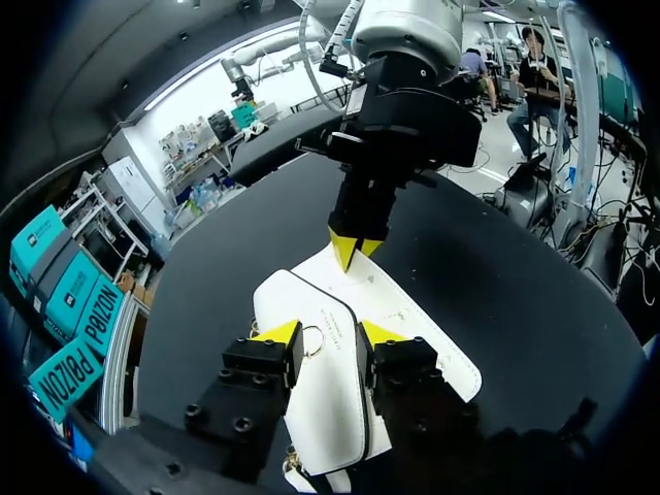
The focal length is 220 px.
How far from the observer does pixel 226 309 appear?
299mm

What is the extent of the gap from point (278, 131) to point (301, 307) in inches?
57.22

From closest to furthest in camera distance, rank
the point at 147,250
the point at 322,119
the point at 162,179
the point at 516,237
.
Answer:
1. the point at 516,237
2. the point at 322,119
3. the point at 147,250
4. the point at 162,179

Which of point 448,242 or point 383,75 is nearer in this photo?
point 383,75

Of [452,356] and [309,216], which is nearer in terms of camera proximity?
[452,356]

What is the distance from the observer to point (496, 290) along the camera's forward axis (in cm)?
16.6

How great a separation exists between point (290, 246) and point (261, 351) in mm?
271

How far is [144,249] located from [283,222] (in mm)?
3551

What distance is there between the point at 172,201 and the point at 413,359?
4909 millimetres

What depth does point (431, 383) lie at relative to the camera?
0.204ft

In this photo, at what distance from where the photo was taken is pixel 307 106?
3.83 metres

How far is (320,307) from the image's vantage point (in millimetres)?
165

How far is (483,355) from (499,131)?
9.625 ft

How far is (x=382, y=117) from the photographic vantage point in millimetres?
112

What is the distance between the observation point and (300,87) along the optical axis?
3510 mm

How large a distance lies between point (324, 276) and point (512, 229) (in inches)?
9.21

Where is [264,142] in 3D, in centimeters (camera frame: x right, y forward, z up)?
(-40.2, 120.4, 63.8)

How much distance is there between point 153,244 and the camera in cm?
256.4

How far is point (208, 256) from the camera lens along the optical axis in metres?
0.45

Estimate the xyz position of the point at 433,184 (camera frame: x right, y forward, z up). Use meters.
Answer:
(0.103, 0.193, 0.061)

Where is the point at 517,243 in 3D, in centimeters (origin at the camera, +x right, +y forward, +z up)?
(21.7, 18.3, 0.2)

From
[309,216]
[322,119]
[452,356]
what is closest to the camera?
[452,356]

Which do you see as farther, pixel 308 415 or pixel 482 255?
pixel 482 255
